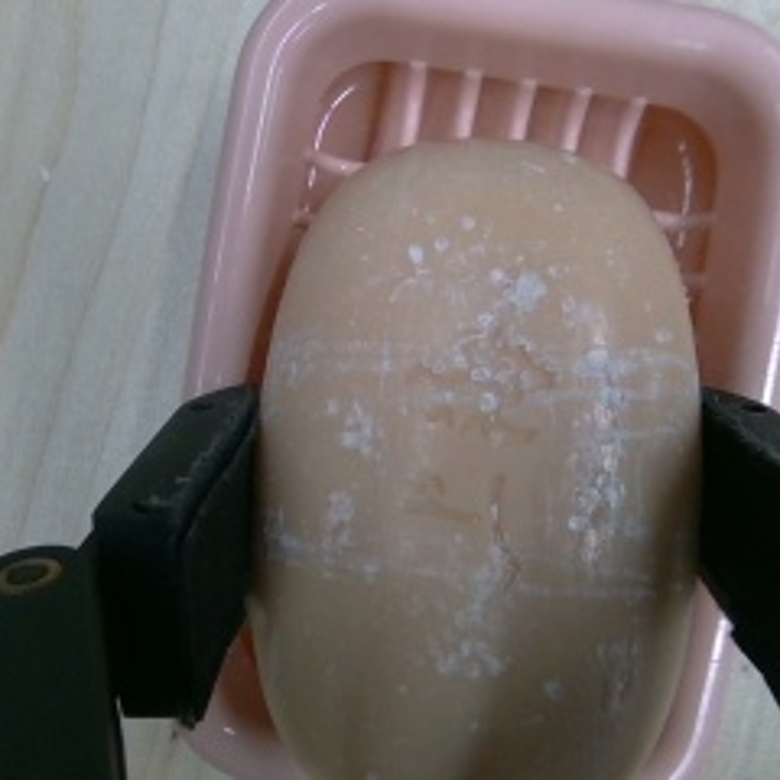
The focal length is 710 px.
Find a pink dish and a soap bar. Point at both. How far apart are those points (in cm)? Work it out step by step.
Pink dish: at (648, 86), depth ≈ 11.1 cm
Soap bar: at (469, 596), depth ≈ 7.3 cm
Offset in the image plane ≈ 7.6 cm
Depth offset = 11.1 - 7.3 = 3.8 cm
Straight-line distance = sqrt(offset in the image plane^2 + depth offset^2) = sqrt(7.6^2 + 3.8^2) = 8.5 cm
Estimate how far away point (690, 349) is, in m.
0.084
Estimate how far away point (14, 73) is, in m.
0.131
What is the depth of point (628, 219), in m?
0.083
